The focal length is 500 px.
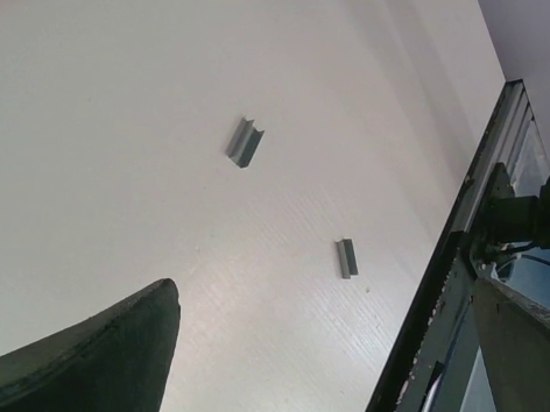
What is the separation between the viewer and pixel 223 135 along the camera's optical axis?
365 millimetres

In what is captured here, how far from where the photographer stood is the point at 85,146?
0.296 meters

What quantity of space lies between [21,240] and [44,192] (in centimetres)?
2.7

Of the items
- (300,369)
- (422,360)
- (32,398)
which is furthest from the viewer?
(422,360)

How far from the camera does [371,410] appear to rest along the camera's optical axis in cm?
45.6

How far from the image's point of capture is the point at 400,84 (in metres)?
0.548

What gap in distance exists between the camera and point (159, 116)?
330 mm

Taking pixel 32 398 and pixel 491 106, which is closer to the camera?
pixel 32 398

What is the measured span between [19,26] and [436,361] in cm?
48.5

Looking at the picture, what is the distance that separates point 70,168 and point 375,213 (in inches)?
11.47

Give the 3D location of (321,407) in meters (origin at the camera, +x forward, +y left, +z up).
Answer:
(0.405, -0.038, -0.167)

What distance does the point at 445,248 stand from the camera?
590 mm

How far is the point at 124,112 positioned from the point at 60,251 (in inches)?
3.58

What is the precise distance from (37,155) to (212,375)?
6.73 inches

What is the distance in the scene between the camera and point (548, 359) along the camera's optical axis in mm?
92

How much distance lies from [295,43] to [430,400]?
1.280ft

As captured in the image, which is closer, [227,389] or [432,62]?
[227,389]

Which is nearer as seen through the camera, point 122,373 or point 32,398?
point 32,398

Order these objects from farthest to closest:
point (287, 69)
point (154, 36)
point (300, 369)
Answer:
point (287, 69), point (300, 369), point (154, 36)

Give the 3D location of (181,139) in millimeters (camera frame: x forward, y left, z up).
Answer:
(341, 60, 43)

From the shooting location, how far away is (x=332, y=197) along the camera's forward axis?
444 millimetres

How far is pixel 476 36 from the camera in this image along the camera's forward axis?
28.13 inches

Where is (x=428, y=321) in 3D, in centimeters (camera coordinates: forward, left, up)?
(53.9, -17.1, -12.9)
